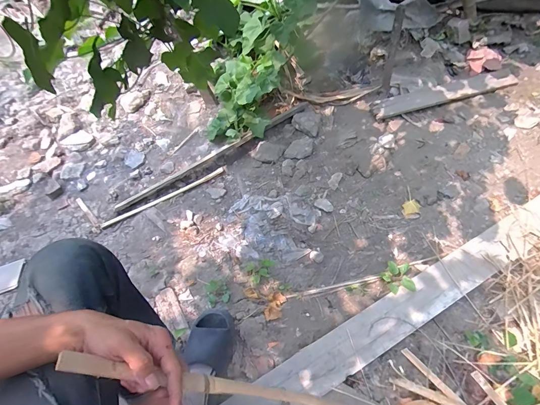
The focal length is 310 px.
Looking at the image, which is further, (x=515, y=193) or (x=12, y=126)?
(x=12, y=126)

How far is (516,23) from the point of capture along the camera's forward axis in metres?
1.278

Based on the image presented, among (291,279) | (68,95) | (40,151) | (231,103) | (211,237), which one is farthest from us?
(68,95)

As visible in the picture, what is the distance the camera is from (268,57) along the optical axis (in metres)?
1.092

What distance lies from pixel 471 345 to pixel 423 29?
1.253 m

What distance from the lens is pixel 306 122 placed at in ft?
4.119

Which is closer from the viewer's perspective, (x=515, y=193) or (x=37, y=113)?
(x=515, y=193)

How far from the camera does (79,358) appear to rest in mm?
320

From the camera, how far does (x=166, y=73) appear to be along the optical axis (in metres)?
1.554

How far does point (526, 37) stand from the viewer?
4.168 ft

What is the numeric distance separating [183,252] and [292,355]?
483 millimetres

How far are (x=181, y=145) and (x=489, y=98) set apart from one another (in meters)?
1.274

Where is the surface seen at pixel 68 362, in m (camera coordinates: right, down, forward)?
(-0.204, 0.163, 0.312)

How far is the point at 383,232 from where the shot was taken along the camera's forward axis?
3.329ft

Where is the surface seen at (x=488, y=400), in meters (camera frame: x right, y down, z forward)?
(0.494, 0.449, 0.696)

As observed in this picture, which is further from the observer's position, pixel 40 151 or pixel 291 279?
pixel 40 151

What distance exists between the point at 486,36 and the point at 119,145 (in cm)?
165.4

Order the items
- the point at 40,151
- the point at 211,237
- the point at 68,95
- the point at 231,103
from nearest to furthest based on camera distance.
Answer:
the point at 211,237, the point at 231,103, the point at 40,151, the point at 68,95

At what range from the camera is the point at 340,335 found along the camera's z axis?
2.638ft

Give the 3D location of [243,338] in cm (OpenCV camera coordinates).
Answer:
(-7.3, 36.7, 82.9)

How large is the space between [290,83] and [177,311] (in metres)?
1.045

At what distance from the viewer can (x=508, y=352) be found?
74.9 cm

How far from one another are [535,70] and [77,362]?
1701 mm
